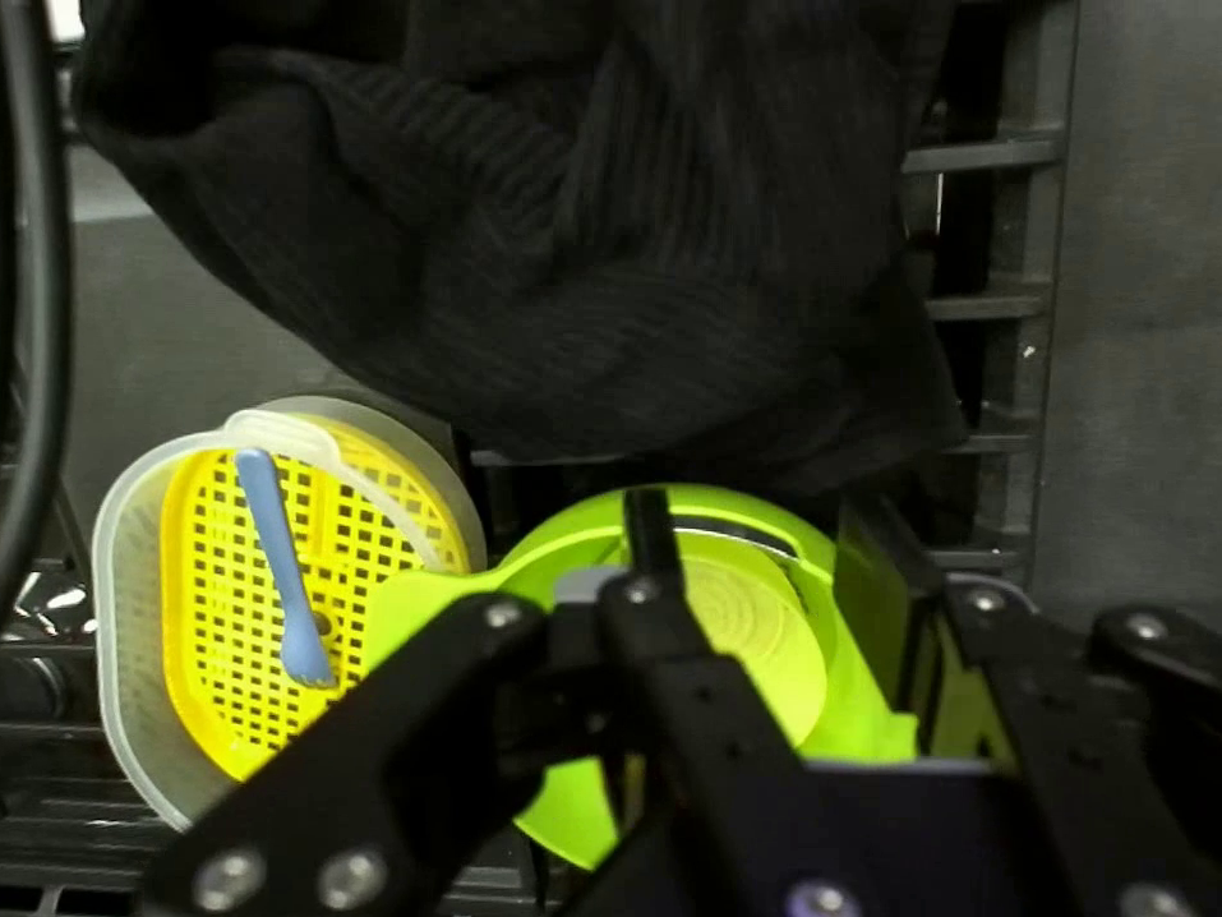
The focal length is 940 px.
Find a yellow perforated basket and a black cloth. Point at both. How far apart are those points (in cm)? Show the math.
Yellow perforated basket: at (217, 614), depth ≈ 48.7 cm
Black cloth: at (544, 254), depth ≈ 32.9 cm
Gap across the image ≈ 23.5 cm
Depth gap = 48.7 - 32.9 = 15.8 cm
Distance = sqrt(gap across the image^2 + depth gap^2) = sqrt(23.5^2 + 15.8^2) = 28.3 cm
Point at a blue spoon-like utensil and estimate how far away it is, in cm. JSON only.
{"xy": [286, 568], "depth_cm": 42.5}
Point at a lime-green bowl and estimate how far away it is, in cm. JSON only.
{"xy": [760, 625], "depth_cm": 38.4}
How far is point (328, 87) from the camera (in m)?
0.322
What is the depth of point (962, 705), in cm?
12.4
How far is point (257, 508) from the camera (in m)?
0.395
